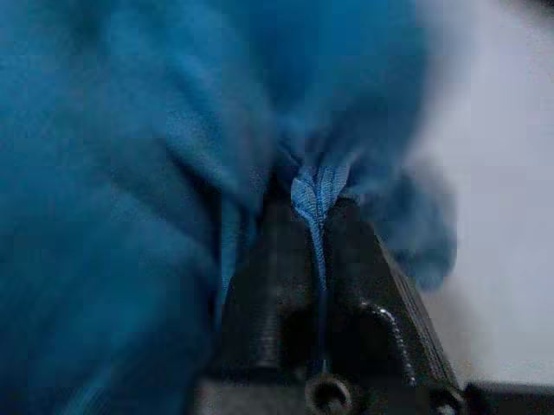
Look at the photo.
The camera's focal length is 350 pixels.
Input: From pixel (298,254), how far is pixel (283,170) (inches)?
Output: 1.0 in
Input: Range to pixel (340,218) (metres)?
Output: 0.080 m
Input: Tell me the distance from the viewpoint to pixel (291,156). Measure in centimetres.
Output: 8.8 cm
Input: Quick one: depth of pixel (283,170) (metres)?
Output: 0.086 m
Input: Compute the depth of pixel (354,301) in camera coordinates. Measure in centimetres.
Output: 6.0 cm
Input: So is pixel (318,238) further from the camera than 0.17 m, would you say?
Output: nope
